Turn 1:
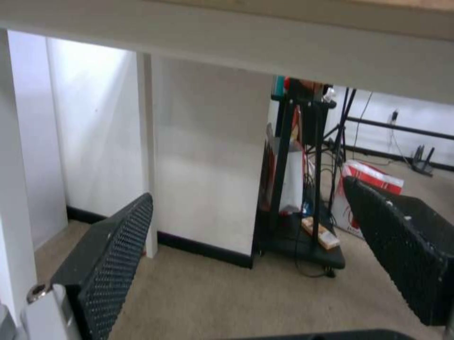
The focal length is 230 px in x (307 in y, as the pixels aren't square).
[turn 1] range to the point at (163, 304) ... 82.3 centimetres
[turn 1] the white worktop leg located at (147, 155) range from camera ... 84.2 centimetres
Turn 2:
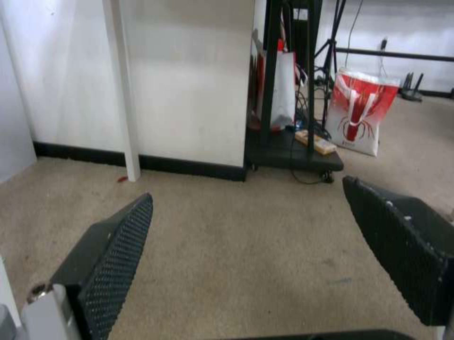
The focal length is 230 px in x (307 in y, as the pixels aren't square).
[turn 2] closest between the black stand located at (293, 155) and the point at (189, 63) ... the point at (189, 63)
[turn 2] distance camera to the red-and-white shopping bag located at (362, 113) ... 116.6 centimetres
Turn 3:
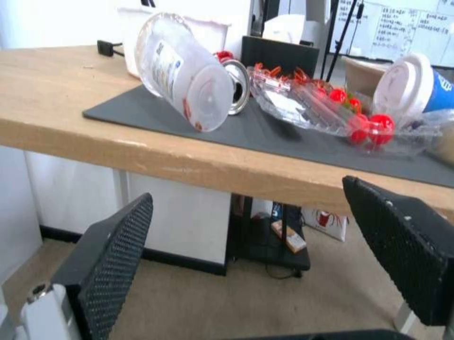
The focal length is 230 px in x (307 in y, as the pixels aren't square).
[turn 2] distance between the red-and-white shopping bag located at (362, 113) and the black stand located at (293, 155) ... 48.2 centimetres
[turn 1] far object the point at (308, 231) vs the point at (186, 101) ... the point at (308, 231)
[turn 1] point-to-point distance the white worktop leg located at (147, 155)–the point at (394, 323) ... 104.9 centimetres
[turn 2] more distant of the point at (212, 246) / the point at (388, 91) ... the point at (388, 91)
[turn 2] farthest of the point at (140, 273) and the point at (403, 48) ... the point at (403, 48)
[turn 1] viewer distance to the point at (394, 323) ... 88.0 centimetres
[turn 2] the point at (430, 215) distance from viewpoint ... 7.8 centimetres
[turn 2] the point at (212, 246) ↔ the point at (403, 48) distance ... 295.6 centimetres
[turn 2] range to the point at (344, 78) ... 120.2 centimetres
